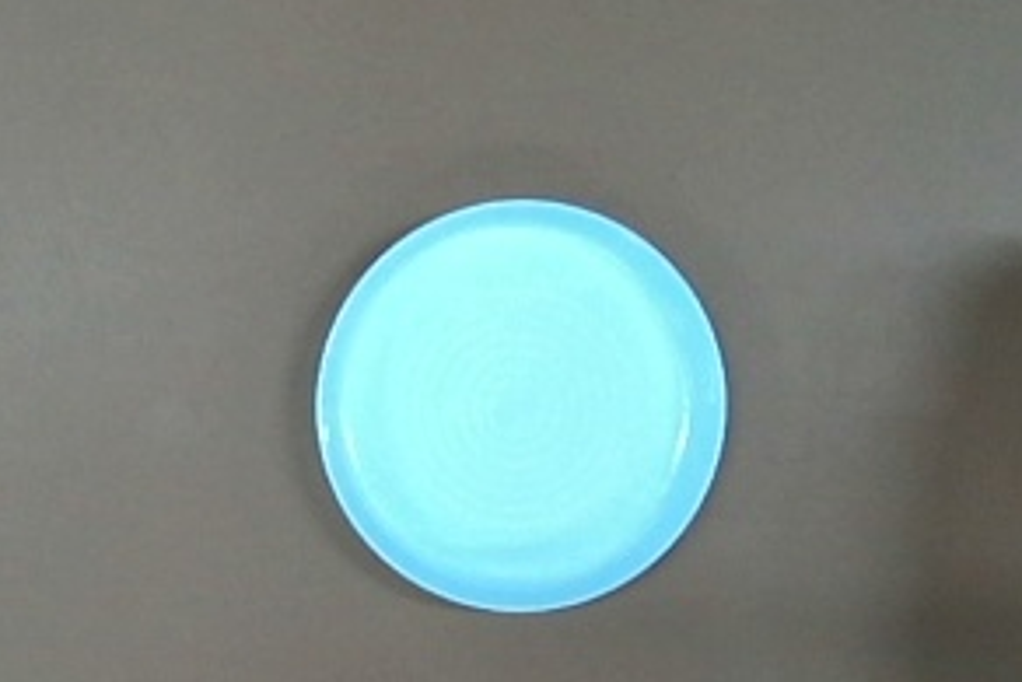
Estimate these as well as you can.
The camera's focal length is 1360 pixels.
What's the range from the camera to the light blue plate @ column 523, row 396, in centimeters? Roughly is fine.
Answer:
63 cm
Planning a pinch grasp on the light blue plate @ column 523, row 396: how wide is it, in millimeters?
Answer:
187 mm
